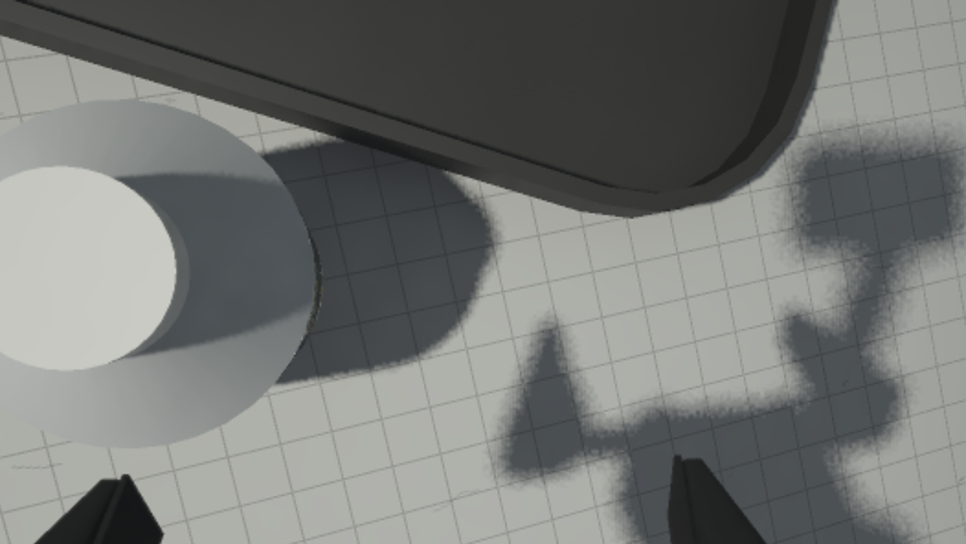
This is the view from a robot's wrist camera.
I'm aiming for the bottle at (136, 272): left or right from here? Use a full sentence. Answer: From the hand's current position, the bottle at (136, 272) is to the left.
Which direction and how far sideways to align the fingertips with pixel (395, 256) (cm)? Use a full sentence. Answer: To line the gripper up with pixel (395, 256), it needs to move 3.2 cm to the left.
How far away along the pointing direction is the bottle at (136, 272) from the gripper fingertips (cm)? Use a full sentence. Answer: Measured along the approach axis, the fingertips are short of the bottle at (136, 272) by 3.9 cm.
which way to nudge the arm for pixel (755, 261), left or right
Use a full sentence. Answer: Relative to my fingers, pixel (755, 261) is on my right.
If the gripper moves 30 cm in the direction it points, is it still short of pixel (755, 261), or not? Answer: No
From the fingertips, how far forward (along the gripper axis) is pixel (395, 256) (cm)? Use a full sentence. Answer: Ignoring sideways offset, pixel (395, 256) is ahead of the fingertips along the gripper's axis by 15.6 cm.
